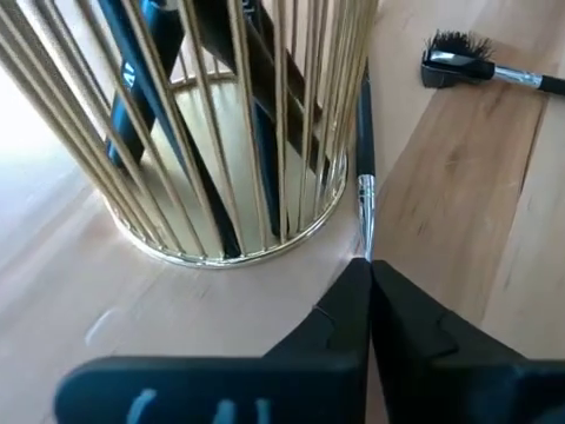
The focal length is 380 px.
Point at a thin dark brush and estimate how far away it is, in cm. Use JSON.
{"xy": [460, 42], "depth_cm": 15.6}
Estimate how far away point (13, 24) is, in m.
0.063
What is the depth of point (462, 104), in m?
0.142
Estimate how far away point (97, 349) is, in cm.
9.2
